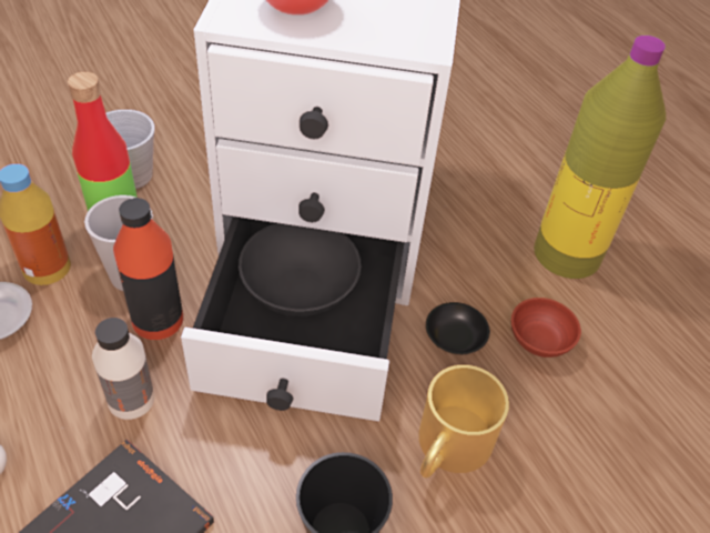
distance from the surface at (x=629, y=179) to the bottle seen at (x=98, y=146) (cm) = 58.5
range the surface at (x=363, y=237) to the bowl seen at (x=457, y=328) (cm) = 15.9
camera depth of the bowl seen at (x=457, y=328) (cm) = 91.8
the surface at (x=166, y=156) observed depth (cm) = 109.0
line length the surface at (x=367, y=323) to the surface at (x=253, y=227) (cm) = 19.4
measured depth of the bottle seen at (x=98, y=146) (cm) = 85.6
